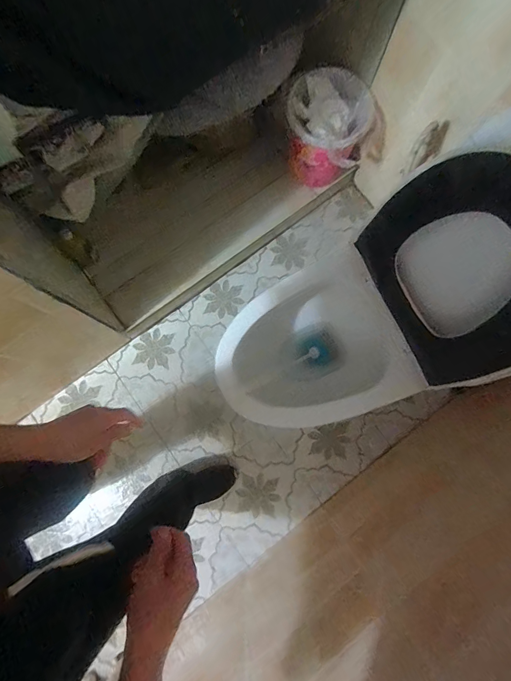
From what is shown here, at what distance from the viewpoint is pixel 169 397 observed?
46.31 inches

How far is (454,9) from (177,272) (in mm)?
901

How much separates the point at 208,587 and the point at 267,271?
0.998 metres

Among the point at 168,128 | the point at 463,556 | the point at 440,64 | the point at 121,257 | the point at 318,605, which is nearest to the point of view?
the point at 463,556

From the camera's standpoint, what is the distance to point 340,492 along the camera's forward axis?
111.9cm

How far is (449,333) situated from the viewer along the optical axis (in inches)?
24.73

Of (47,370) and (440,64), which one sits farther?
(47,370)

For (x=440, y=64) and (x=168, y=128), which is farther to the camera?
(x=168, y=128)

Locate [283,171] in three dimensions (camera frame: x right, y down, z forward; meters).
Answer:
(0.091, -0.554, 1.179)

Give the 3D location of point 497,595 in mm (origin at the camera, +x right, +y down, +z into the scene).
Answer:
(322, 340, 479)

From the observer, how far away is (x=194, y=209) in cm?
117.0

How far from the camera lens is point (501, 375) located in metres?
0.575

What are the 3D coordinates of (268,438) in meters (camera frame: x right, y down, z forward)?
(0.041, 0.317, 1.168)

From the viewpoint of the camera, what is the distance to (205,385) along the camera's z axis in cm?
117.7

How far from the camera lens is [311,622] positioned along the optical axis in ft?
2.224

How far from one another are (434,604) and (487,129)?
0.704 meters

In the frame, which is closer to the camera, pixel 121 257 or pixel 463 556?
pixel 463 556

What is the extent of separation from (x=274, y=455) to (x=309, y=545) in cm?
27.9

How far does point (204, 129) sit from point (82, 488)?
951mm

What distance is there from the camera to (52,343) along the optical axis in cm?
88.2

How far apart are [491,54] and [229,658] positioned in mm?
1343

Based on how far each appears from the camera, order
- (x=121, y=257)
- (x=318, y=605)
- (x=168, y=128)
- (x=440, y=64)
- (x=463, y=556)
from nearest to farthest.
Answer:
(x=463, y=556) < (x=318, y=605) < (x=440, y=64) < (x=168, y=128) < (x=121, y=257)

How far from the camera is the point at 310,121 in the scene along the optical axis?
3.215 feet
